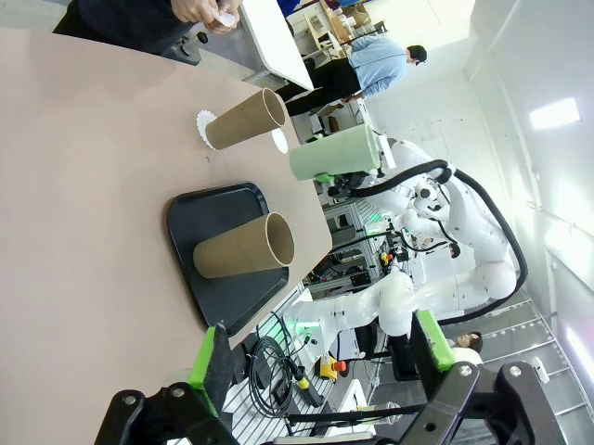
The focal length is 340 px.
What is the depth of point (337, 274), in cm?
291.7
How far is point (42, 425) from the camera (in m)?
0.24
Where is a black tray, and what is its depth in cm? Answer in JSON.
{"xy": [199, 215], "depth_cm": 60.1}
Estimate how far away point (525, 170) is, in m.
3.96
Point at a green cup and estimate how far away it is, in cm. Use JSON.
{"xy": [351, 150], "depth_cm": 60.1}
